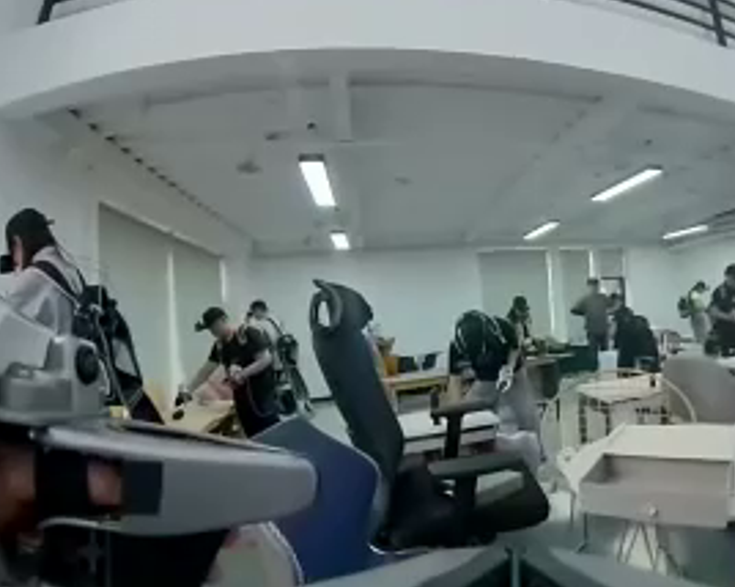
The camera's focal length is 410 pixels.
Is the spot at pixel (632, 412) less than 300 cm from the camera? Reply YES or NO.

YES

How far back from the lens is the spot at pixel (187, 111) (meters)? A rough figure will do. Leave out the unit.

3.06

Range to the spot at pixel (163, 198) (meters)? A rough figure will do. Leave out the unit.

4.52

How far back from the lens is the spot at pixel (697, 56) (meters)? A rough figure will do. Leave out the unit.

2.01

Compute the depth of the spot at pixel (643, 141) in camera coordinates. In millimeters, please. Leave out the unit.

3339

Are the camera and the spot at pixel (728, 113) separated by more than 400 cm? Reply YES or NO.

NO

